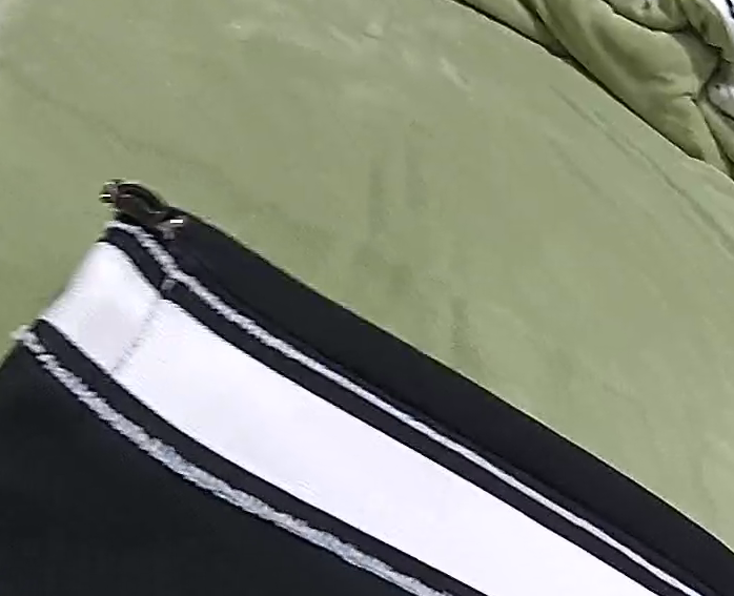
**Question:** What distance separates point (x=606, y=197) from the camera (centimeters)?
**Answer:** roughly 41.4 cm

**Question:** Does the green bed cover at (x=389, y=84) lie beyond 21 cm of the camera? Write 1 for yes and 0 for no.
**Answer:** 1

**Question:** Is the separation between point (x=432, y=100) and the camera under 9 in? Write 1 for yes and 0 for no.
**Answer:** 0

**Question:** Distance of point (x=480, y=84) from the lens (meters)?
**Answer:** roughly 0.459 m

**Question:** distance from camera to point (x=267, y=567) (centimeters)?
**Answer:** roughly 12.9 cm

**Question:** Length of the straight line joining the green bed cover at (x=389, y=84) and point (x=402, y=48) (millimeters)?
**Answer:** roughly 82 mm

